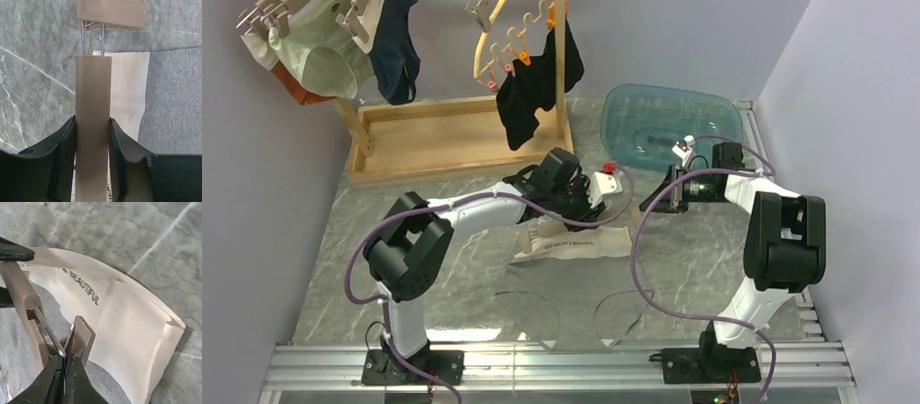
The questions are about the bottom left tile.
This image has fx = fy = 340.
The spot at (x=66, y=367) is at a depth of 130 mm.
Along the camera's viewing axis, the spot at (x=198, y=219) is 205 mm out.
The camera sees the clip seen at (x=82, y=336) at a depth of 158 mm.
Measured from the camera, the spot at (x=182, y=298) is 215 mm away.
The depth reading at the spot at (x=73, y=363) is 132 mm.
